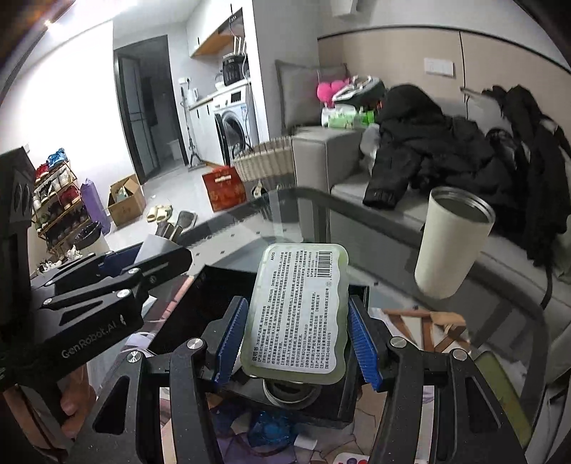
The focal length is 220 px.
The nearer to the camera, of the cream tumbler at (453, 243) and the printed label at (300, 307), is the printed label.
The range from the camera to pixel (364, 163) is 82.8 cm.
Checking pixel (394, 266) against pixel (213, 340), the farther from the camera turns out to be pixel (394, 266).
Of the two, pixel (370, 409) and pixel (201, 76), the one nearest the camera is pixel (370, 409).
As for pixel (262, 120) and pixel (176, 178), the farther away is pixel (176, 178).
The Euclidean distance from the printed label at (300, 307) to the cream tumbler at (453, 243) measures 18.4 cm.
